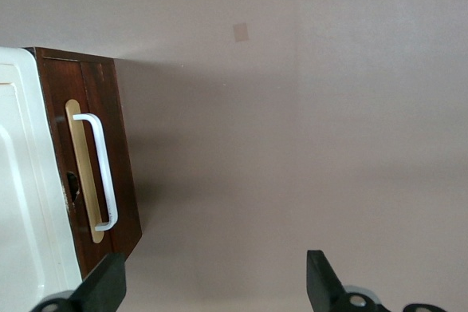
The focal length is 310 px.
Relative to my fingers, the white handle is on my left.
In my own camera frame, to point at the white handle I have to go up.
The approach-axis offset between the TCP and the white handle is 26.5 centimeters.
